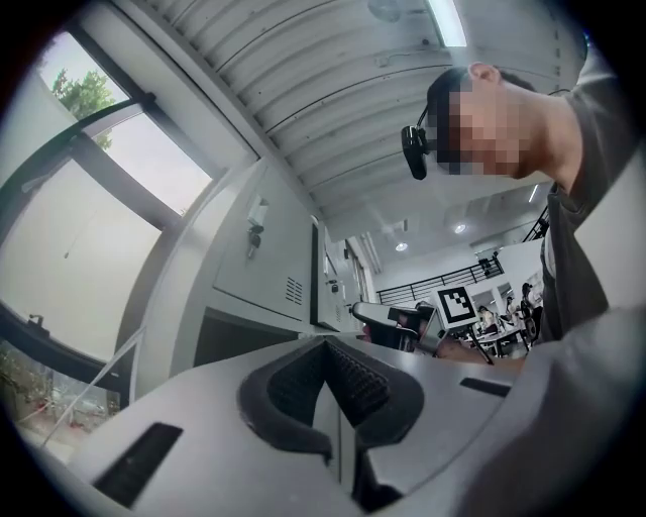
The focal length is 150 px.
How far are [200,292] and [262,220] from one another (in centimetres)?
22.6

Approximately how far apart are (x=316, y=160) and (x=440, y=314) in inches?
64.00

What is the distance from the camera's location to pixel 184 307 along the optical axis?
0.523 ft

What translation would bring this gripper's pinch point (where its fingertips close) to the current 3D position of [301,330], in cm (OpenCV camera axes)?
(-6.0, 13.0, 26.3)

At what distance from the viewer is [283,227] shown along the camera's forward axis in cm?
43.3

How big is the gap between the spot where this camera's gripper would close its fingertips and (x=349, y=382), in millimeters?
41

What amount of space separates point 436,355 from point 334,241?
1845 mm

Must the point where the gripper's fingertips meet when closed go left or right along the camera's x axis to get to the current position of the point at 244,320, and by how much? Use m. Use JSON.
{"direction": "left", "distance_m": 0.143}

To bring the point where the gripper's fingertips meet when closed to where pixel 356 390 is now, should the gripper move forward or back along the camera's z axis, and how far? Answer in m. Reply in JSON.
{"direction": "back", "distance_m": 0.043}

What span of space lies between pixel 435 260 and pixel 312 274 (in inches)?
273.35

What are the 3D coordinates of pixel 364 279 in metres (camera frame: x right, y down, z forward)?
(1.817, 0.804, 6.219)

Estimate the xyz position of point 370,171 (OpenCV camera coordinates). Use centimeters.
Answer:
(52.9, -94.9, 145.6)

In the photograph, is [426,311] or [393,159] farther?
[393,159]

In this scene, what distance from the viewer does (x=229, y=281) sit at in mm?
237

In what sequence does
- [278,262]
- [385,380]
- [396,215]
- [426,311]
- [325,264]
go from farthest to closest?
[396,215] → [325,264] → [278,262] → [426,311] → [385,380]

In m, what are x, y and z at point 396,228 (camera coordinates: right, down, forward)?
(2.541, -1.064, 4.840)

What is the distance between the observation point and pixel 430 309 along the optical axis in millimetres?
189

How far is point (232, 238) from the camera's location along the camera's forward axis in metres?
0.26

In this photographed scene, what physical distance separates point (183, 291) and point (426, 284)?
7.08m

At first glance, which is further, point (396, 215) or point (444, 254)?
point (444, 254)

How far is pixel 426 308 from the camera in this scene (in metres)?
0.19

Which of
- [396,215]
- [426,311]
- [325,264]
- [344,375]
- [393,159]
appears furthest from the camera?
[396,215]

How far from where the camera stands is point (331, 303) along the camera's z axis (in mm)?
540

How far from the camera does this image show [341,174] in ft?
4.92

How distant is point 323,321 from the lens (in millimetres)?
418

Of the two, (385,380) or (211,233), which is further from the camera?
(211,233)

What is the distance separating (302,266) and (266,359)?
40.9cm
